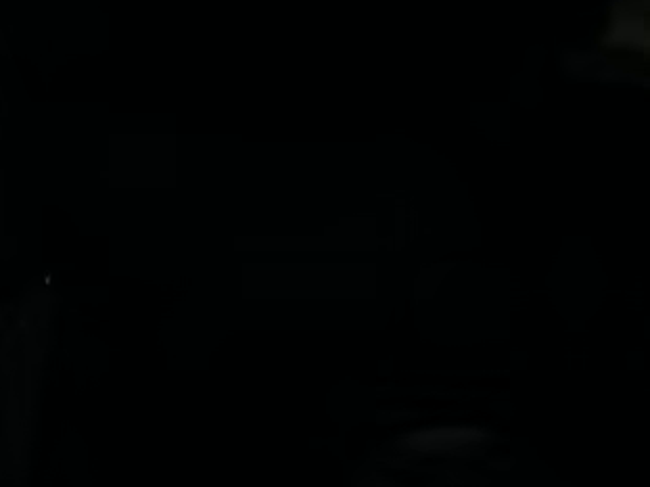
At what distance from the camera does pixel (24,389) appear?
9.0 cm
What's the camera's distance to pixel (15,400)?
8.6 cm
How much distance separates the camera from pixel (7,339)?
9.1 cm
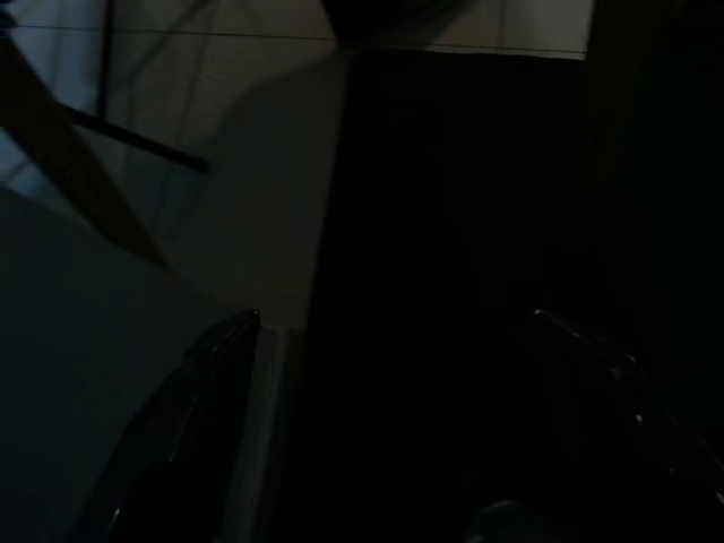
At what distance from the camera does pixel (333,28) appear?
91.8 cm
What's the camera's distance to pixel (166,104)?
95.7 cm
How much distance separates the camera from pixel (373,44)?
91.0 cm
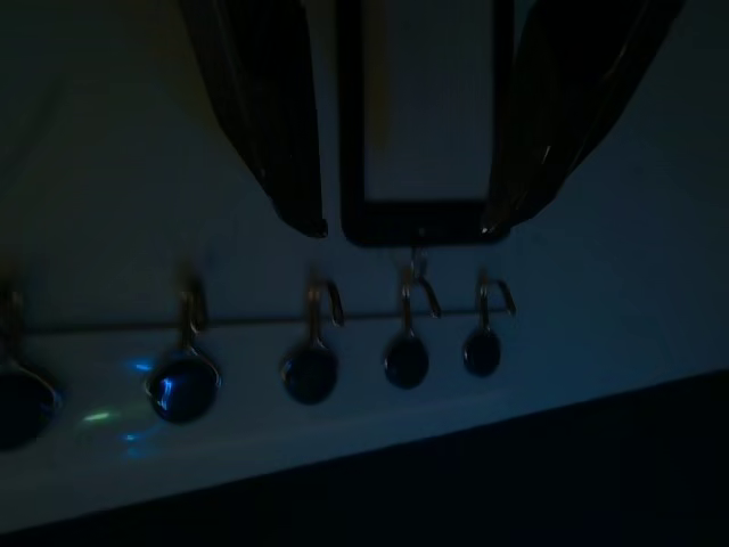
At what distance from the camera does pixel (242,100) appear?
7.0 cm
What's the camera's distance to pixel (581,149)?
7.8 cm
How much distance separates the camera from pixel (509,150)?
9.1 cm
